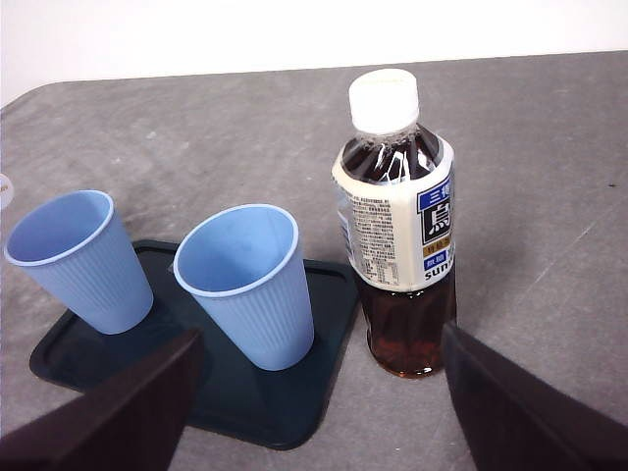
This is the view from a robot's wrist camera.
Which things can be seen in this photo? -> Two blue cups, a black tray, a bottle of dark liquid with a white cap, a grey surface and a pair of dark gripper fingers are in view.
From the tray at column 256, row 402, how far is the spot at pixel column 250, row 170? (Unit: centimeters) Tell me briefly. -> Approximately 30 centimeters.
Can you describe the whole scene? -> Two light blue cups sit tilted on a black tray, which rests on a grey surface. To their right stands a bottle of dark liquid with a white cap and a mostly white label. Blurry dark gripper fingers reach in from the bottom edge of the photo.
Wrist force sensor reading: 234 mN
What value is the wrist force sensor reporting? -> The wrist force sensor is reporting 234 mN.
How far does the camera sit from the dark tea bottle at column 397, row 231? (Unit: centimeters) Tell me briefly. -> Roughly 21 centimeters from the viewpoint.
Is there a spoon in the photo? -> No, there is no spoon in view.
